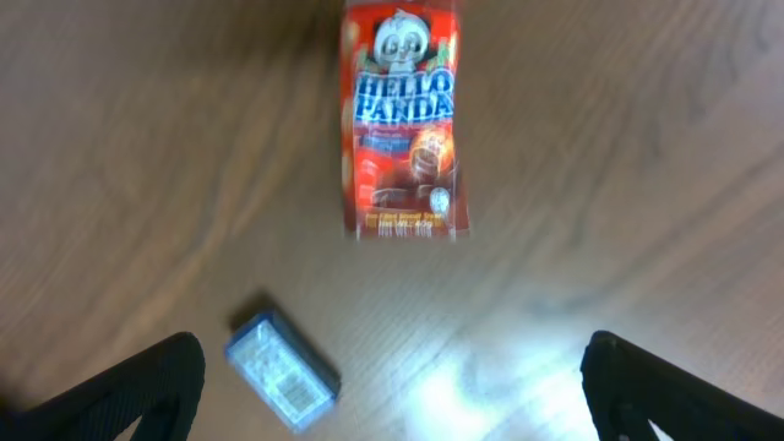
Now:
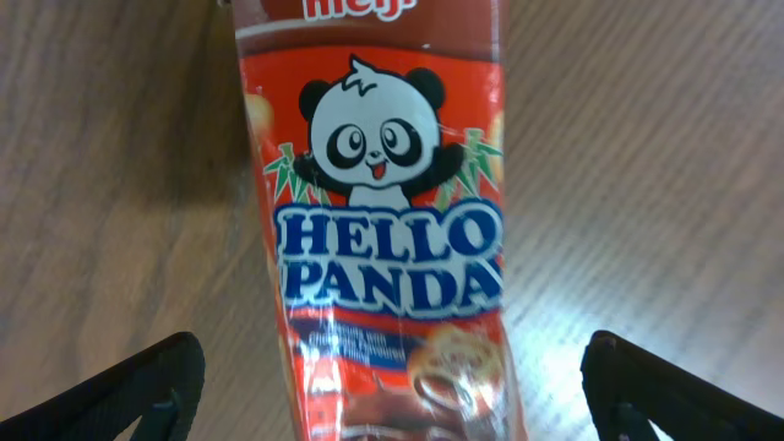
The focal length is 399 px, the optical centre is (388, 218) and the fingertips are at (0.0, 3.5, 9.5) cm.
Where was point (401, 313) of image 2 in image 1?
[409, 120]
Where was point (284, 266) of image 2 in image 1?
[358, 99]
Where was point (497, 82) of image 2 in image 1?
[454, 19]
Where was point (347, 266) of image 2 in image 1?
[385, 101]
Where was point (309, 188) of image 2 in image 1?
[372, 63]
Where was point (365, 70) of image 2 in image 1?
[401, 11]
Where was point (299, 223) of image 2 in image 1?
[366, 79]
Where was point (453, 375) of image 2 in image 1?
[431, 149]
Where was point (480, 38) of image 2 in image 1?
[447, 2]
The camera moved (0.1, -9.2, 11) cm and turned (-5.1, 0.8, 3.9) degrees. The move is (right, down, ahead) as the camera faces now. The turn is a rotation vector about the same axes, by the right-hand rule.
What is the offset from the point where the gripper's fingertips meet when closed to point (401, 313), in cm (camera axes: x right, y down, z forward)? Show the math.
Match in image 1: (409, 120)
Lens distortion: small
Without the rotation = (409, 120) rotated by (5.1, -0.8, -3.9) degrees = (396, 80)
Parallax in y = 80 − 313 = -233 px
Pixels from centre = 80 − 218 = -138 px
Depth = (focal length × move down − pixels from centre × move ahead) ÷ parallax = (399 × (-9.2) − (-138) × 11) ÷ (-233) = (-3670.8 − (-1518)) ÷ (-233) = -2152.8 ÷ (-233) = 9.2 cm
Right of the camera = (x − centre x) × depth ÷ focal length = (401 − 388) × 9.2 ÷ 399 = 0.3 cm
Down from the camera = (y − centre y) × depth ÷ focal length = (313 − 218) × 9.2 ÷ 399 = 2.2 cm
From the fingertips = (right, down, depth) − fingertips = (0.3, 2.2, 9.2) − (0.0, 3.5, 9.5) = (0.3, -1.3, -0.3) cm
Between the fingers? maybe
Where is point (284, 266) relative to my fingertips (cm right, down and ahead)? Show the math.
Match in image 1: (358, 99)
Lens distortion: small
Without the rotation = (358, 99) rotated by (5.1, -0.8, -3.9) degrees = (342, 62)
Parallax in y = 62 − 266 = -204 px
Pixels from centre = 62 − 218 = -156 px
Depth = (focal length × move down − pixels from centre × move ahead) ÷ parallax = (399 × (-9.2) − (-156) × 11) ÷ (-204) = (-3670.8 − (-1716)) ÷ (-204) = -1954.8 ÷ (-204) = 9.6 cm
Right of the camera = (x − centre x) × depth ÷ focal length = (284 − 388) × 9.6 ÷ 399 = -2.5 cm
Down from the camera = (y − centre y) × depth ÷ focal length = (266 − 218) × 9.6 ÷ 399 = 1.2 cm
From the fingertips = (right, down, depth) − fingertips = (-2.5, 1.2, 9.6) − (0.0, 3.5, 9.5) = (-2.5, -2.3, 0.1) cm
Between the fingers? no
